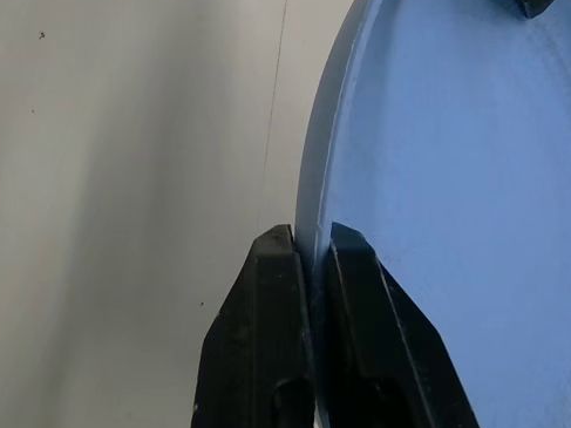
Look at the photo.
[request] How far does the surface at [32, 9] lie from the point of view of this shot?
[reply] 0.186 meters
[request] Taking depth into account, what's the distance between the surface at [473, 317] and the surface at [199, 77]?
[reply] 0.190 meters
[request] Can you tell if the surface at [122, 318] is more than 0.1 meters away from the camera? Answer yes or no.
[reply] yes
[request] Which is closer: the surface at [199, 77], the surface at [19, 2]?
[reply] the surface at [19, 2]
